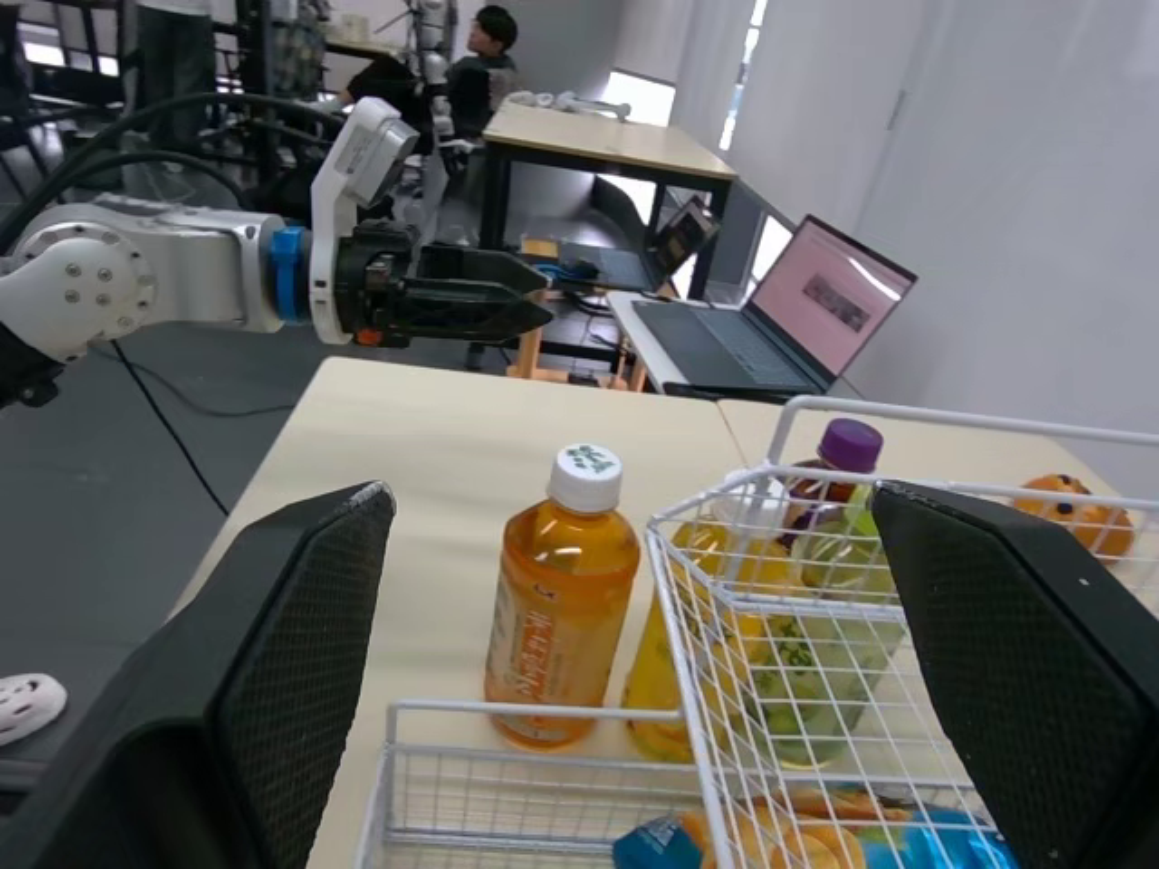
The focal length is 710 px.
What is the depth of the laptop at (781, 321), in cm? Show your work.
Real size ~ 35.0 cm
Endpoints: (682, 371), (896, 264)
Size in pixels = sqrt((896 - 682)**2 + (371 - 264)**2) = 239 px
Distance from the camera = focal length * real size / size in pixels = 710 * 35.0 / 239 = 104.0 cm
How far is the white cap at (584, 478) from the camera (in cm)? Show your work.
Real size ~ 3.1 cm
Endpoints: (552, 472), (619, 485)
Size in pixels = sqrt((619 - 552)**2 + (485 - 472)**2) = 68 px
Distance from the camera = focal length * real size / size in pixels = 710 * 3.1 / 68 = 32.4 cm
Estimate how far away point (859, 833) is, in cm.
25.4
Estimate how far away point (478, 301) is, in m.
0.365
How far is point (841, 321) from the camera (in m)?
1.021
